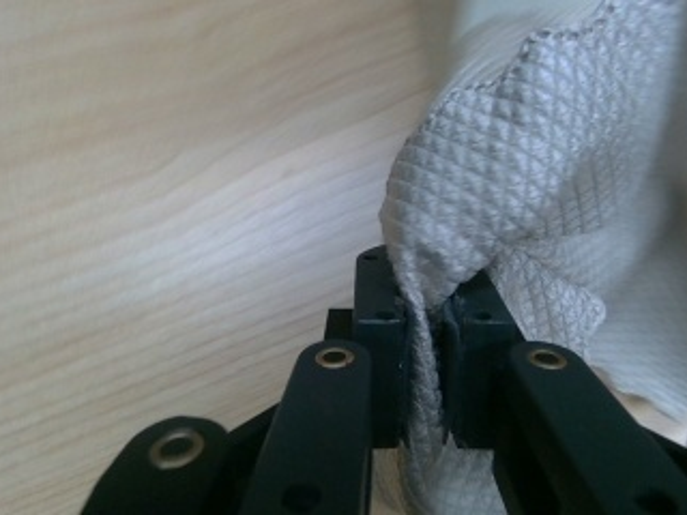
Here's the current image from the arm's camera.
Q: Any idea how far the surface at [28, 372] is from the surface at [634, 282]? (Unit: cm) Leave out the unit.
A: 18.8
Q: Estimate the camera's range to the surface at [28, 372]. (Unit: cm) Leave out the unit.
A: 15.0
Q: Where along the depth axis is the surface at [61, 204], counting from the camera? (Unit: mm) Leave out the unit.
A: 165
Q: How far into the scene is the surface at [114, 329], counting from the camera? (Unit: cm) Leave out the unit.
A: 15.2
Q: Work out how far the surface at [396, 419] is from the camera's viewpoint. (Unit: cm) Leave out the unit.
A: 8.2
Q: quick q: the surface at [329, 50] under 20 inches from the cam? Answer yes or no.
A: Yes
